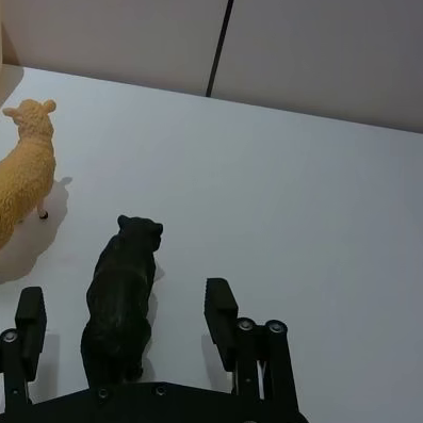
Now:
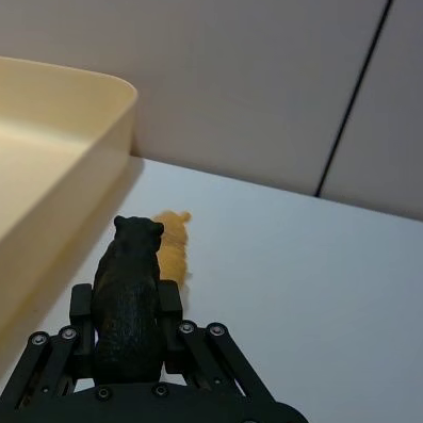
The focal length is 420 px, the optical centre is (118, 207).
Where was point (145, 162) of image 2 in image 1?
[25, 70]
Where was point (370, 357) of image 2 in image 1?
[254, 243]
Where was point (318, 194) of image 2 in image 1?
[209, 94]
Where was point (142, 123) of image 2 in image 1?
[15, 25]
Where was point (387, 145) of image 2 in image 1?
[271, 34]
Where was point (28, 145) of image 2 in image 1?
out of view
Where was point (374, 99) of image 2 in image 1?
out of view
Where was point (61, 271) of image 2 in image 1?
out of view
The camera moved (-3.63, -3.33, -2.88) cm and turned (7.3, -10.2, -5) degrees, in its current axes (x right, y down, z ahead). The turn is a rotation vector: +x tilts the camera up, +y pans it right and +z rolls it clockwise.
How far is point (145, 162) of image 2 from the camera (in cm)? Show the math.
Match in image 1: (25, 70)
Lens distortion: small
Corrected for the turn = (25, 70) rotated by (-7.3, 10.2, 5) degrees = (112, 125)
Parallax in y = 125 - 162 = -37 px
Pixels from centre = 125 - 207 = -82 px
Depth = (focal length * move down - pixels from centre * move ahead) / parallax = (420 * (-3.33) - (-82) * (-2.88)) / (-37) = (-1398.6 - 236.16) / (-37) = -1634.76 / (-37) = 44.2 cm
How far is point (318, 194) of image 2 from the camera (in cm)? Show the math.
Match in image 1: (209, 94)
Lens distortion: small
Corrected for the turn = (209, 94) rotated by (-7.3, 10.2, 5) degrees = (296, 157)
Parallax in y = 157 - 194 = -37 px
Pixels from centre = 157 - 207 = -50 px
Depth = (focal length * move down - pixels from centre * move ahead) / parallax = (420 * (-3.33) - (-50) * (-2.88)) / (-37) = (-1398.6 - 144) / (-37) = -1542.6 / (-37) = 41.7 cm
